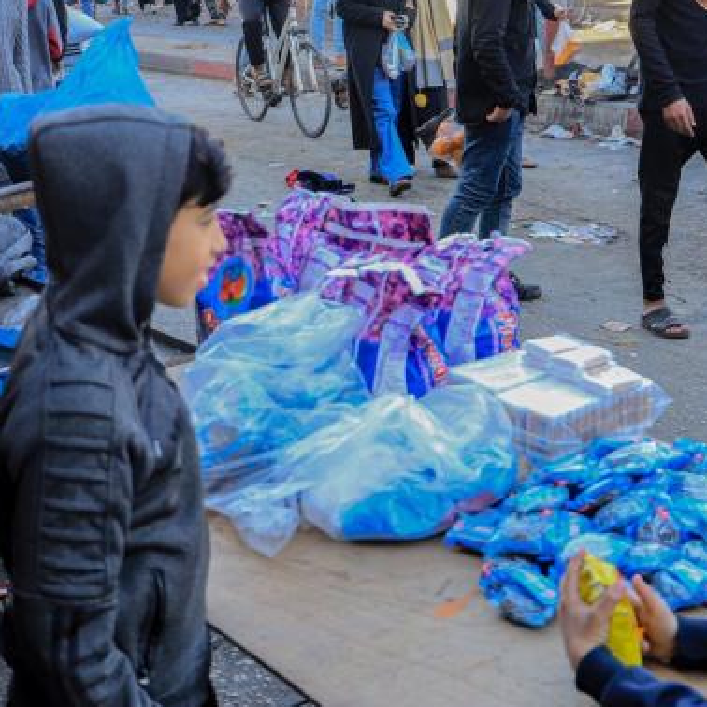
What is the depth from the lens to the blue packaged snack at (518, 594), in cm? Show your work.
Edge pixels: (479, 588), (558, 589)
True size across the view ≈ 14.0 cm
Size in the image = √((558 − 479)² + (589 − 588)²) = 79 px
Focal length ≈ 1310 px
Distance = focal length × true size ÷ size in the image = 1310 × 14.0 ÷ 79 = 232.2 cm
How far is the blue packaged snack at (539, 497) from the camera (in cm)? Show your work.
Edge pixels: (500, 504), (569, 493)
True size across the view ≈ 14.1 cm
Size in the image = √((569 − 500)² + (504 − 493)²) = 70 px
Distance = focal length × true size ÷ size in the image = 1310 × 14.1 ÷ 70 = 263.9 cm
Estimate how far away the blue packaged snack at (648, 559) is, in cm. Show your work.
Edge pixels: (622, 556), (680, 557)
True size across the view ≈ 10.5 cm
Size in the image = √((680 − 622)² + (557 − 556)²) = 58 px
Distance = focal length × true size ÷ size in the image = 1310 × 10.5 ÷ 58 = 237.2 cm
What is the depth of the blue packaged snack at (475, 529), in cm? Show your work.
Edge pixels: (443, 542), (507, 515)
True size across the view ≈ 13.6 cm
Size in the image = √((507 − 443)² + (542 − 515)²) = 69 px
Distance = focal length × true size ÷ size in the image = 1310 × 13.6 ÷ 69 = 258.2 cm
